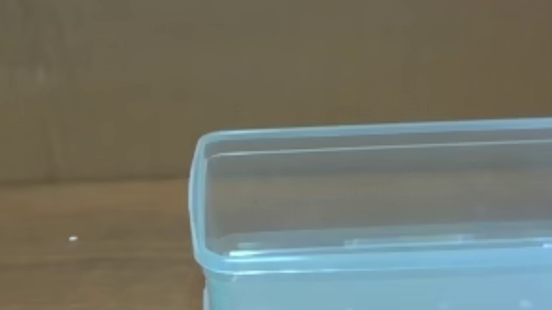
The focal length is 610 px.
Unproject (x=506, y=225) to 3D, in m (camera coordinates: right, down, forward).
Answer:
(0.181, 0.056, 0.498)

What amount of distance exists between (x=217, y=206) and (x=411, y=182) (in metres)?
0.15

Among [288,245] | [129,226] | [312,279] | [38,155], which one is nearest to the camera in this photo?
[312,279]

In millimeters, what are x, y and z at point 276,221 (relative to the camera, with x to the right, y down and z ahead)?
(0, 51, 467)

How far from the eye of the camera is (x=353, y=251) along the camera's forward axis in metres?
0.48

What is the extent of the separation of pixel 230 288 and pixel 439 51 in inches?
15.95

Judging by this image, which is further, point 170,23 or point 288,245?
point 170,23

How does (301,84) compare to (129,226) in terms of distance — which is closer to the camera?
(129,226)

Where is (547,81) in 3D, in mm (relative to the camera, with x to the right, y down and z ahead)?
(268, -72, 637)

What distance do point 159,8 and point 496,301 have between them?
397 mm

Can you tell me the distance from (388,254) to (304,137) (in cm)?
16.3

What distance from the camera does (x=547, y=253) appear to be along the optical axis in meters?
0.29

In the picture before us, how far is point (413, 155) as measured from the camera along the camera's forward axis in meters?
0.46

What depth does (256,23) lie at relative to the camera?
1.905 ft

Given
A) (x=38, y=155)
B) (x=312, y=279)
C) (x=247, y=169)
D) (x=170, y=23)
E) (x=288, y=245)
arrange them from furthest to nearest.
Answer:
(x=38, y=155) → (x=170, y=23) → (x=288, y=245) → (x=247, y=169) → (x=312, y=279)

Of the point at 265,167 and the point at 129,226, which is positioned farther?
the point at 129,226

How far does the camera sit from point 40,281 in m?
0.45

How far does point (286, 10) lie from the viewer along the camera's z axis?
57.9 cm

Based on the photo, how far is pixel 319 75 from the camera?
60.8cm

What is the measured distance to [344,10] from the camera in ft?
1.92

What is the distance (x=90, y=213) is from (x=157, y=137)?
0.11m

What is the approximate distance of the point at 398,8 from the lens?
0.59 metres

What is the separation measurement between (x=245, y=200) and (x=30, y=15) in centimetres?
28.2
